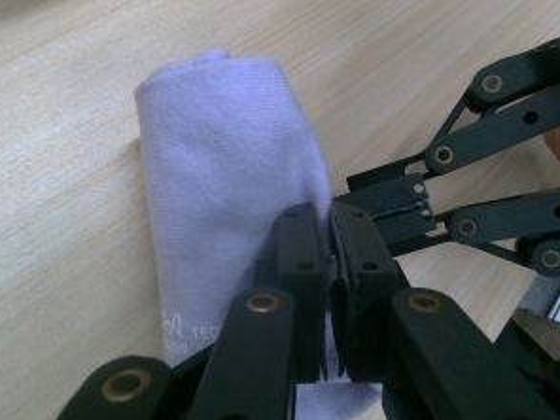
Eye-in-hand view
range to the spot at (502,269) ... 19.1 centimeters
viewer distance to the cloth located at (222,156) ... 10.3 centimeters
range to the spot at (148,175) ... 10.4 centimeters
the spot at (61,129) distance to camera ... 11.6 centimeters
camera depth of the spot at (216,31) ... 14.0 centimeters
